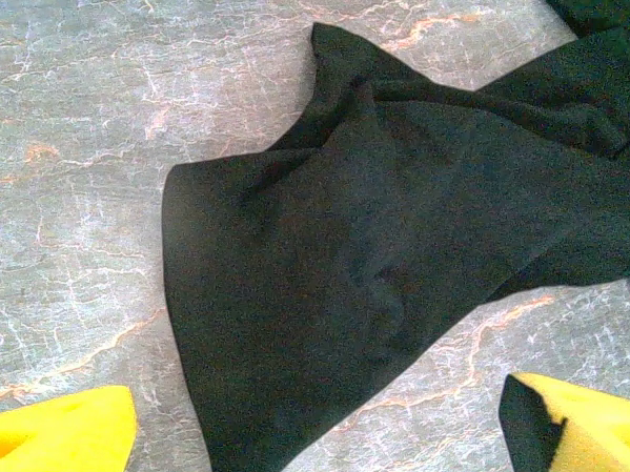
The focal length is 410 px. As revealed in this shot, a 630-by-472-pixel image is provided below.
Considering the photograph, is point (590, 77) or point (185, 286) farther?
point (590, 77)

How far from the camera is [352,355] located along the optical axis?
288 millimetres

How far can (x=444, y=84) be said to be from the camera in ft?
1.200

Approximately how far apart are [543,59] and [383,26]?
15.2 centimetres

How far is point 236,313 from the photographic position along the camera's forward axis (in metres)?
0.277

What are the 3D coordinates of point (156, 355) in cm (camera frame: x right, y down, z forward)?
(-10.2, 7.7, 26.1)

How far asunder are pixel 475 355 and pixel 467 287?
0.174 feet

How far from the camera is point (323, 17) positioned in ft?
1.141

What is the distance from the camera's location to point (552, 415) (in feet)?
0.242

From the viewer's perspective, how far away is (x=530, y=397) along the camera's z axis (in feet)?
0.265

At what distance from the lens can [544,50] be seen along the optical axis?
1.336 feet

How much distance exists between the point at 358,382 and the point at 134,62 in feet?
0.911

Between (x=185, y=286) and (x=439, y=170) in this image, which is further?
(x=439, y=170)

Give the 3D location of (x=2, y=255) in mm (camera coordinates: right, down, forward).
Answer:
(-193, 12, 250)

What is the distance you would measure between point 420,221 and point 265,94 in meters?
0.154

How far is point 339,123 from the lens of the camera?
288 millimetres

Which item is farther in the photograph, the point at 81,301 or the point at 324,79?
the point at 324,79
